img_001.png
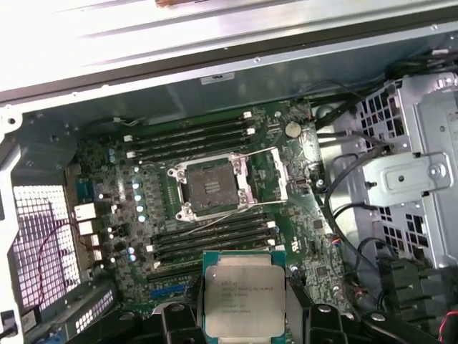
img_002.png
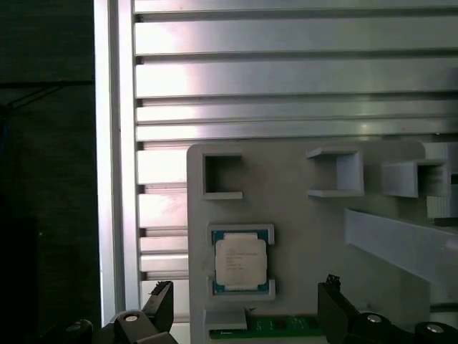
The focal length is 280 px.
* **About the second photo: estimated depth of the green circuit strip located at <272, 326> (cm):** 23.7
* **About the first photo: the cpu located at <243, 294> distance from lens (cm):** 15.1
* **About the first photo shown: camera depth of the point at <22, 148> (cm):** 22.4
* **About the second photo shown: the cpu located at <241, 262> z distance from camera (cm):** 23.8
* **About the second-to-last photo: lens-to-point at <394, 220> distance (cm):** 33.6
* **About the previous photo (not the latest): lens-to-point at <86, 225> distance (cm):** 32.5
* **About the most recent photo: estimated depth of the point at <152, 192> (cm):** 26.4
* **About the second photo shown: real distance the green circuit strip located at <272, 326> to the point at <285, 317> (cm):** 1.9
